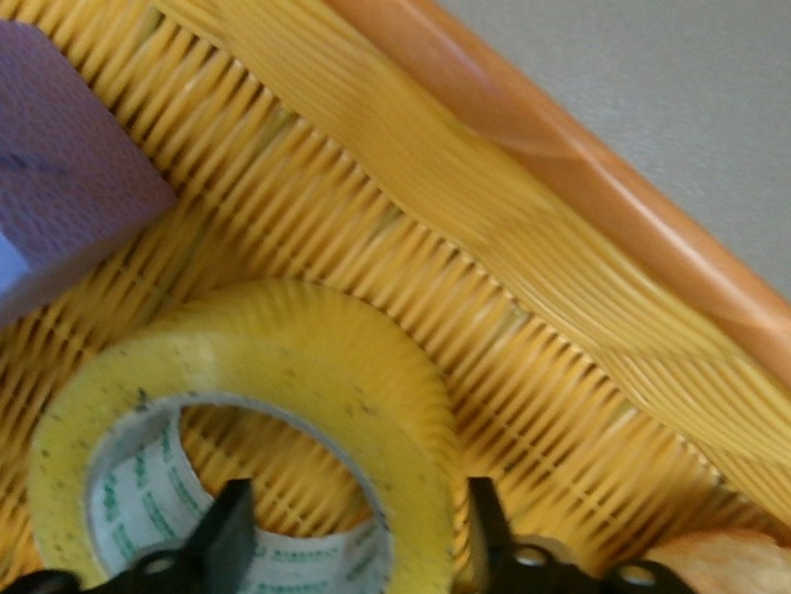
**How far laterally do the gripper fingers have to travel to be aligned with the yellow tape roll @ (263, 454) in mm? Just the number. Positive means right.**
-34

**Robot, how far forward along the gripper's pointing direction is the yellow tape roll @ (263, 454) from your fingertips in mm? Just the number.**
25

